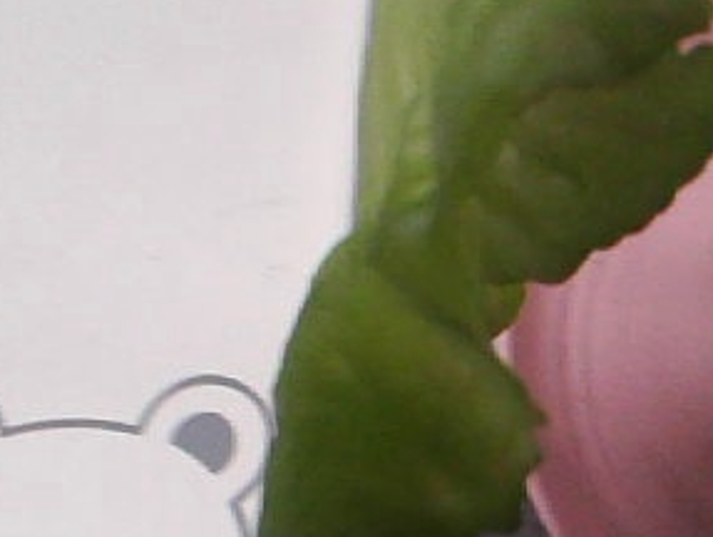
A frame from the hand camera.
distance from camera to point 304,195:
33.0 cm.
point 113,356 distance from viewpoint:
32.0 cm.
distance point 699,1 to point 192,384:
24.6 cm.
